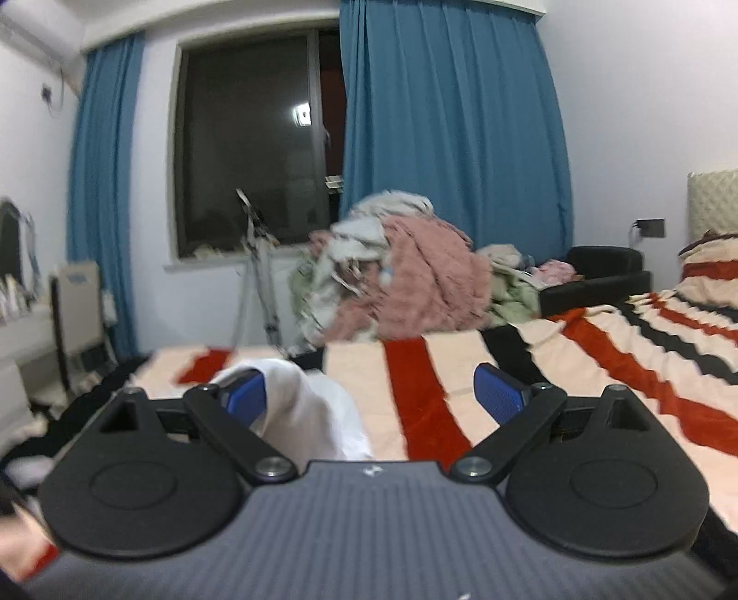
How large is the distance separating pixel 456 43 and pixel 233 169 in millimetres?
1519

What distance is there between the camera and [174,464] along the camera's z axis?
0.161 feet

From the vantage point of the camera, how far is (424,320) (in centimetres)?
116.4

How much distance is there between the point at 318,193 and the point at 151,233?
99.4 cm

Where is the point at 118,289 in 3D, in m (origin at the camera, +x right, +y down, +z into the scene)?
(-1.424, 0.047, 1.521)

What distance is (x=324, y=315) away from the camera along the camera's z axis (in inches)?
52.33

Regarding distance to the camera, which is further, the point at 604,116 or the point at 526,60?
the point at 526,60

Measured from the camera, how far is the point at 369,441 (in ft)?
1.291

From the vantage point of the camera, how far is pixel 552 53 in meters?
1.620

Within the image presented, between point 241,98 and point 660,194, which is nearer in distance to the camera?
point 660,194

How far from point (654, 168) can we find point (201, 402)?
1.796 m

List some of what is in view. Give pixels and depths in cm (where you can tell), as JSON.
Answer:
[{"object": "black seat", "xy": [600, 273]}, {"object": "thin metal stand", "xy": [261, 282], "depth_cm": 145.8}, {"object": "bed cover", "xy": [415, 397], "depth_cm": 50.9}]

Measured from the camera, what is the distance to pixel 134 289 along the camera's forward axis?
1.623 metres

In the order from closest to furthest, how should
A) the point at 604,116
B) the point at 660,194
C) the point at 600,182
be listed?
the point at 660,194 → the point at 604,116 → the point at 600,182

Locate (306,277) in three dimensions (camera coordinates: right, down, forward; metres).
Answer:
(-0.298, -0.019, 1.501)

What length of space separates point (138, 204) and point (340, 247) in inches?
50.57

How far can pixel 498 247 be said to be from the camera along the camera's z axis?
167.1cm

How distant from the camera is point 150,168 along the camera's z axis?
62.58 inches
